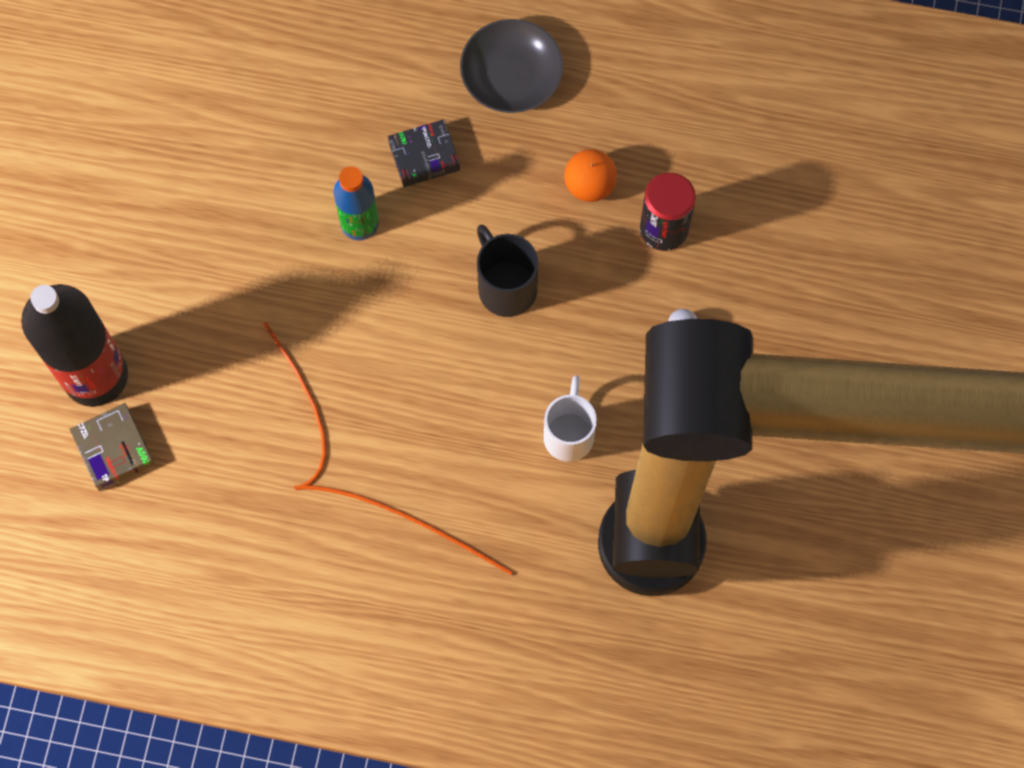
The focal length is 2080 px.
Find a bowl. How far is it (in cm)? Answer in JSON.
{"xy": [511, 65], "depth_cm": 286.2}
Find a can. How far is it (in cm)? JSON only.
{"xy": [667, 211], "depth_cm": 267.2}
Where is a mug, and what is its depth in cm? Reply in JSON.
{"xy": [506, 273], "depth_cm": 277.3}
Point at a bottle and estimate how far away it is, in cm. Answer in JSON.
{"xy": [74, 344], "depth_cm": 250.2}
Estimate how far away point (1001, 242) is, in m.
2.789
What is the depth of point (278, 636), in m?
2.637
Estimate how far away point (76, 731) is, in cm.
324.3
